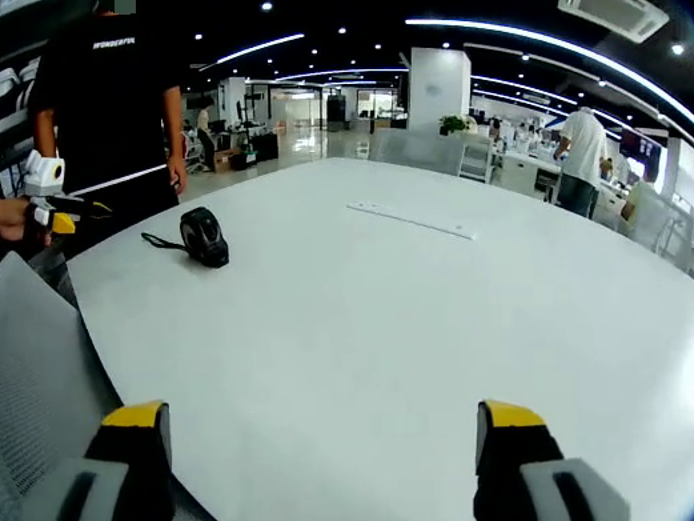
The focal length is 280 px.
How far does the surface at (136, 277) lie from the point of view of this shot?
Answer:
38 cm.
Could you estimate how far the surface at (180, 469) is from the camera?
Answer:
15 cm.
Between the surface at (164, 243) and the surface at (180, 469), how far is it?
Answer:
46 cm.
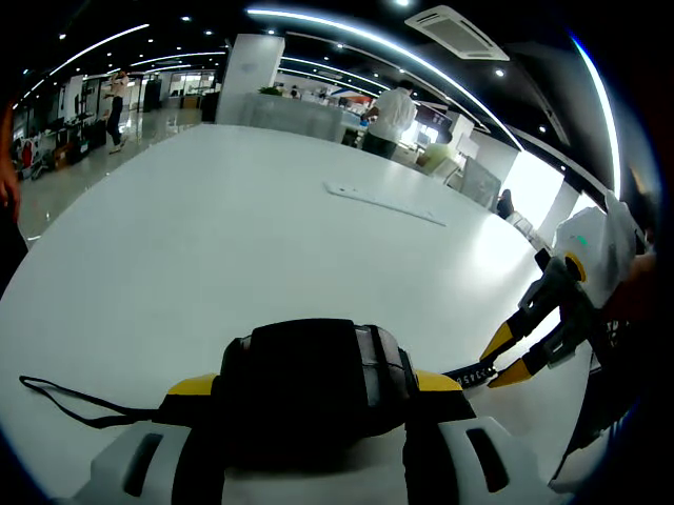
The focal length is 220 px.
How far does the surface at (337, 225) lie from the point of view of this shot?
Answer:
28 cm.
Could you estimate how far the surface at (377, 279) is from the camera?
Answer:
23 cm.
Between the surface at (458, 265) and the surface at (198, 301), how far is it?
Answer:
34 cm.
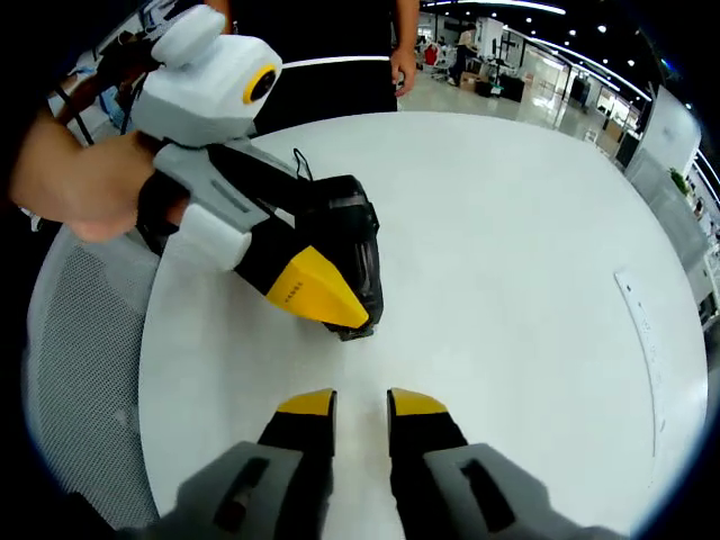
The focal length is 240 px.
How far does the surface at (232, 351) lie from the point of view of this shot?
Answer:
17 cm.
Could you estimate how far the surface at (343, 168) is from the camera?
Answer:
28 cm.
Between the surface at (469, 165) and the surface at (343, 168), how far is it?
Answer:
18 cm.
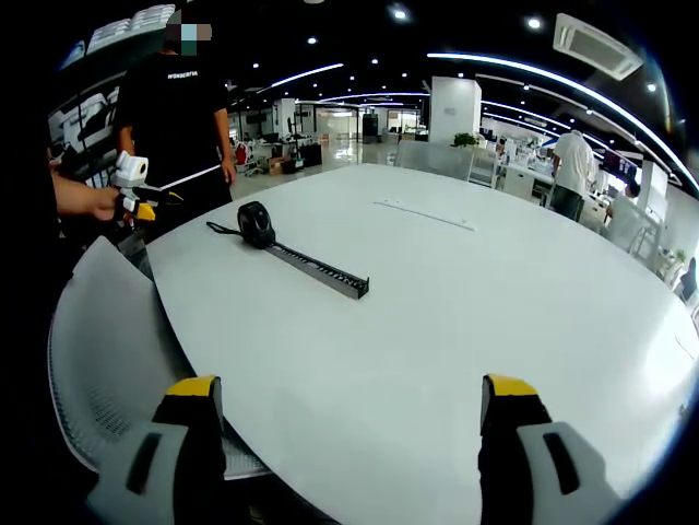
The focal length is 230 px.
How far does the surface at (452, 289) lie from the point of view of this shot?
Answer:
33 cm.
Could you estimate how far the surface at (328, 302) is from the camera?
Answer:
31 cm.
Between the surface at (443, 208) and the surface at (259, 111), how far is it?
Answer:
674 cm.
